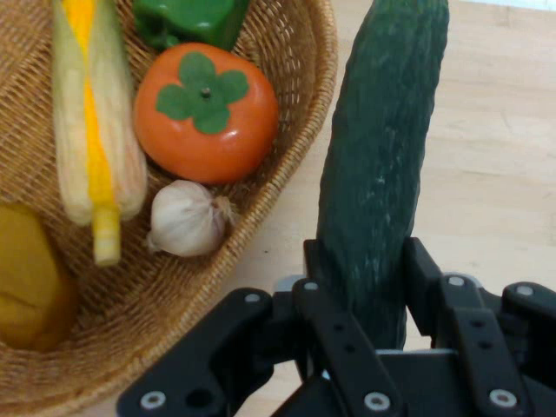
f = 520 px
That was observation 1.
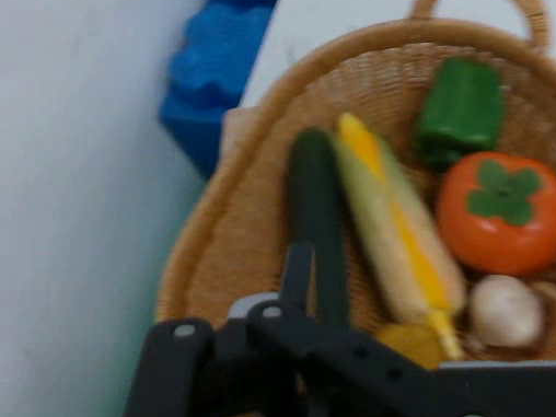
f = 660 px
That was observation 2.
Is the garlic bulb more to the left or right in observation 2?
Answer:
Right.
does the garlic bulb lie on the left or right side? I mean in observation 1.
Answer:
Left.
